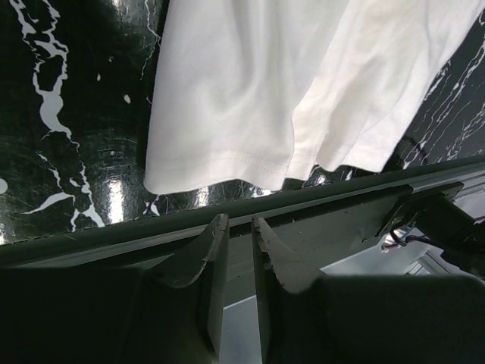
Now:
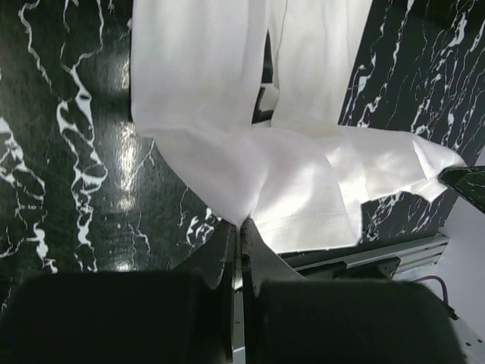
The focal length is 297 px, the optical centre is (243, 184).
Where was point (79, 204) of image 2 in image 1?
[29, 28]
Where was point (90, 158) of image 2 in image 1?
out of view
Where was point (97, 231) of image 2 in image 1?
[82, 107]
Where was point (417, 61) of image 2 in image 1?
out of view
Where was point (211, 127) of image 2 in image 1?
out of view
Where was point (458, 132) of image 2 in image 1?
out of view
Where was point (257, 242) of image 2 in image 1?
on the gripper
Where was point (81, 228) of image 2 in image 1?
[45, 96]
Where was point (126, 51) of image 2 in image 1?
out of view
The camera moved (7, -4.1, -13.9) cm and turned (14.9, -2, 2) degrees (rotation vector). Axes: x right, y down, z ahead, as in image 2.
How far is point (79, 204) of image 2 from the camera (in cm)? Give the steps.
Same point in image 1: (29, 28)
Lens distortion: small
Without the rotation = (29, 28) rotated by (-14.9, 2, -2) degrees = (59, 125)
Parallax in y = 125 − 204 = -79 px
Pixels from centre = 125 − 184 = -59 px
Depth = (focal length × move down − pixels from centre × move ahead) ÷ parallax = (297 × (-4.1) − (-59) × (-13.9)) ÷ (-79) = (-1217.7 − 820.1) ÷ (-79) = -2037.8 ÷ (-79) = 25.8 cm
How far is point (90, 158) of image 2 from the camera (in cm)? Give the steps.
Same point in image 1: out of view, so can't triangulate
Depth ≈ 24.4 cm
